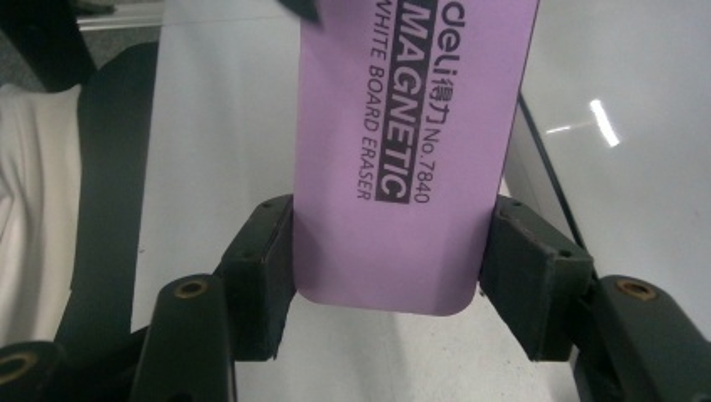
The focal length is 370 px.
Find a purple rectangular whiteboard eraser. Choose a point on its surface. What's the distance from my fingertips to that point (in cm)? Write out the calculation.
Where the fingertips would meet: at (383, 221), depth ~ 11.2 cm
Purple rectangular whiteboard eraser: at (411, 71), depth ~ 7.3 cm
Ahead = object depth - fingertip depth = 7.3 - 11.2 = -3.9 cm
Right of the fingertips ~ 0.2 cm
Down from the fingertips ~ -3.2 cm
Distance = sqrt(ahead**2 + right**2 + down**2) = sqrt((-3.9)**2 + 0.2**2 + (-3.2)**2) = 5.0 cm
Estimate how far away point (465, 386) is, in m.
0.16
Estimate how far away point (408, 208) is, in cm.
8.1
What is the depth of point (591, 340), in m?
0.06
